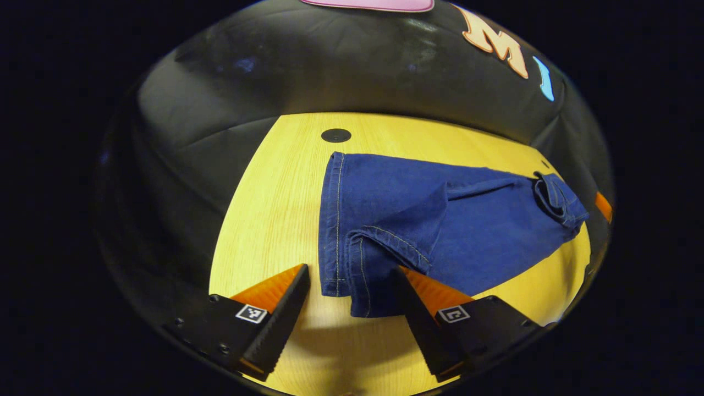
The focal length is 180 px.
**Question:** How far is the point at (x=385, y=314) from me, looking through this camera (centimeters)? Roughly is fine.
**Answer:** about 11 centimeters

**Question:** Give me the range from the camera to the point at (x=241, y=196). Give it in centimeters. Roughly is fine.
**Answer:** about 19 centimeters

**Question:** Let me know the depth of the point at (x=471, y=164). Give it in centimeters. Roughly is fine.
**Answer:** about 28 centimeters

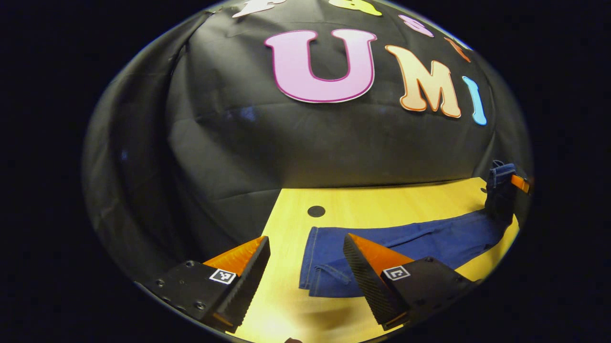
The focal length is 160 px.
**Question:** How far is the jeans at (x=406, y=243) from me, looking through this camera (centimeters)? Roughly is fine.
**Answer:** about 27 centimeters

**Question:** Give me the range from the camera to the desk at (x=382, y=205). Give it in centimeters. Roughly is fine.
**Answer:** about 42 centimeters

**Question:** Let me know the depth of the point at (x=247, y=237). Give it in centimeters. Roughly is fine.
**Answer:** about 64 centimeters

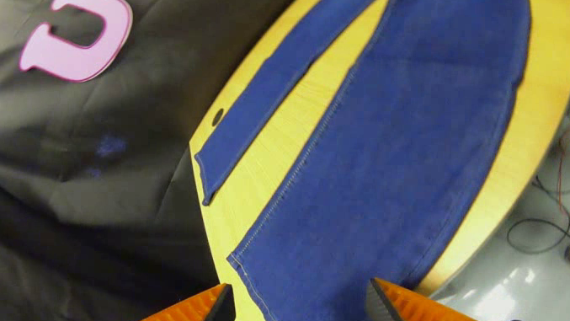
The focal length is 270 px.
**Question:** How far is the point at (x=448, y=63) from me, looking through this camera (centimeters)? Roughly is fine.
**Answer:** about 19 centimeters

**Question:** Give me the range from the camera to the point at (x=310, y=101). Give it in centimeters. Roughly is fine.
**Answer:** about 35 centimeters

**Question:** Let me know the depth of the point at (x=147, y=8). Give it in centimeters. Roughly is fine.
**Answer:** about 47 centimeters

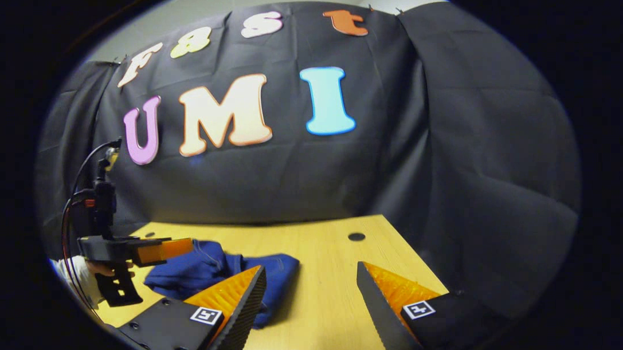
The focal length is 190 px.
**Question:** How far is the point at (x=321, y=114) from me, looking through this camera (centimeters)? Roughly is fine.
**Answer:** about 60 centimeters

**Question:** Give me the range from the camera to the point at (x=314, y=174). Give it in centimeters. Roughly is fine.
**Answer:** about 64 centimeters

**Question:** Let me know the depth of the point at (x=400, y=182). Give it in centimeters. Roughly is fine.
**Answer:** about 67 centimeters

